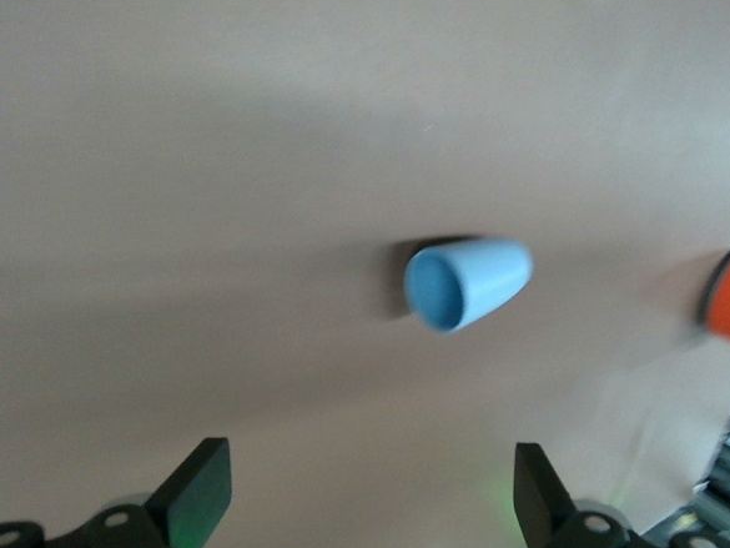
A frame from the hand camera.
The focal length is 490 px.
how far do my fingers have to go to hit the small light-blue tapered plastic cup located at (478,286), each way
[inches]
right 2.9, up 1.6, forward 10.0
